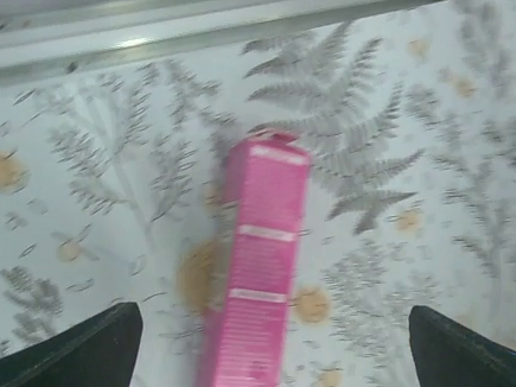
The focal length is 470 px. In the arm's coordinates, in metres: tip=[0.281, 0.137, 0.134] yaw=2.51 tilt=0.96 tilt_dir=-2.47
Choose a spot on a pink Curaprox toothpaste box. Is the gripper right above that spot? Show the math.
Pink Curaprox toothpaste box: pixel (267, 167)
Where the gripper would land: (214, 303)
Gap right in the picture ≈ 0.022 m
Gap up in the picture ≈ 0.065 m
Picture right, in the arm's axes = (cos(yaw), sin(yaw)) = (cos(2.51), sin(2.51)) = (-0.807, 0.590)
Picture up, in the arm's axes = (-sin(yaw), cos(yaw)) = (-0.590, -0.807)
Move = gap right × picture right + gap up × picture up = 0.022 × (-0.807, 0.590) + 0.065 × (-0.590, -0.807) = (-0.056, -0.039) m
New position = tip + move = (0.281, 0.137) + (-0.056, -0.039) = (0.225, 0.098) m
Length of the move = √((-0.056)² + (-0.039)²) = 0.068 m
Lined up (within 0.02 m)? 0.068 ≥ 0.02, so no
